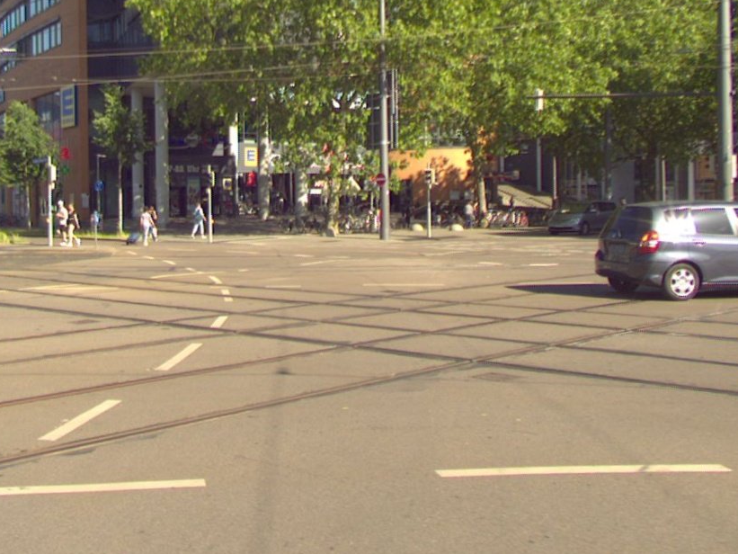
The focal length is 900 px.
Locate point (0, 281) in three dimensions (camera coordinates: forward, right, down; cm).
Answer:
(1911, -823, 14)

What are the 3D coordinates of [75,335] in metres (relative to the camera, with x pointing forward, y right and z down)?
(10.86, -3.65, 0.72)

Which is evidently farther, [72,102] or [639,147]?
[639,147]

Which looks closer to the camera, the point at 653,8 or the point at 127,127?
the point at 127,127

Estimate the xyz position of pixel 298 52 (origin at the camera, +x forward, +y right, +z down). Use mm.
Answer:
(42070, -3310, -10320)

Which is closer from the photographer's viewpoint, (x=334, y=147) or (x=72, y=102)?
(x=334, y=147)

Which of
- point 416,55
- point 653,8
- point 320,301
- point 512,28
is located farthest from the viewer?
point 653,8

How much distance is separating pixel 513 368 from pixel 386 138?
110 ft

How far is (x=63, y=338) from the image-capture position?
10.5 m

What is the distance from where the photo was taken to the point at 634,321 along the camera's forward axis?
13217mm

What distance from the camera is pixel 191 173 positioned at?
218 ft

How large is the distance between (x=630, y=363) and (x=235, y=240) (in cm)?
3827

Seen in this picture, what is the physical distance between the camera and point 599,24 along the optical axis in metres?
57.6

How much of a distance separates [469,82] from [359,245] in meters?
12.7

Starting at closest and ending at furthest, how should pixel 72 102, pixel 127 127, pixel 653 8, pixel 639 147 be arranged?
pixel 127 127 < pixel 653 8 < pixel 72 102 < pixel 639 147

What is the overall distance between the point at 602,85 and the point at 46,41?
4369 centimetres

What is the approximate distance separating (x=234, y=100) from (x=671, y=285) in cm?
3112

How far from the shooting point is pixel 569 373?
8.95 meters

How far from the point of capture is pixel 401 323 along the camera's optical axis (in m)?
12.6

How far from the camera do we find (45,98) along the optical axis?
67.8 m

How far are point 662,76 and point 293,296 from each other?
171 feet

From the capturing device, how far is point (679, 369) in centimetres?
932

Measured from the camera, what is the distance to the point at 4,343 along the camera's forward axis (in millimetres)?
10140
